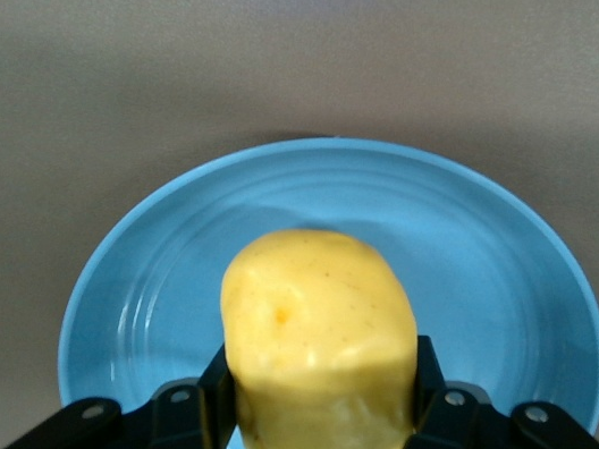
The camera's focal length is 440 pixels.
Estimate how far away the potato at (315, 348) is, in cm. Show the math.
True size ≈ 5.6 cm
Edges: (225, 348), (415, 348)
Size in the image = 415 − 225 = 190 px
Depth = focal length × true size ÷ size in the image = 440 × 5.6 ÷ 190 = 13.0 cm
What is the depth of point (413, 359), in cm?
13.1
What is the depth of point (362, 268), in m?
0.133
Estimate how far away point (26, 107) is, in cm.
14.8
